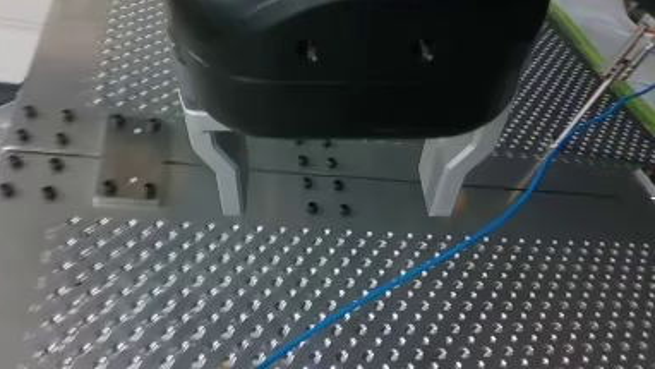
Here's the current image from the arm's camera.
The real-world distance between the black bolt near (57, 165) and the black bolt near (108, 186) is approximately 2 in.
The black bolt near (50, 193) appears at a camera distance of 16 in.
